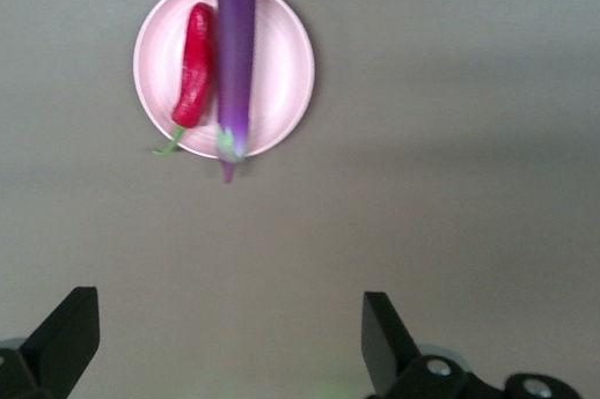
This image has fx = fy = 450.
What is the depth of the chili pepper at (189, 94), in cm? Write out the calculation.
Real span ~ 15.9 cm
Endpoints: (176, 146), (211, 7)
Span in the image = sqrt((211 - 176)**2 + (146 - 7)**2) = 143 px
Depth = focal length * real span / span in the image = 450 * 15.9 / 143 = 50.0 cm
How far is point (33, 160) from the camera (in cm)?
57.3
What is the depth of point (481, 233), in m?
0.534
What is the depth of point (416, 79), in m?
0.494
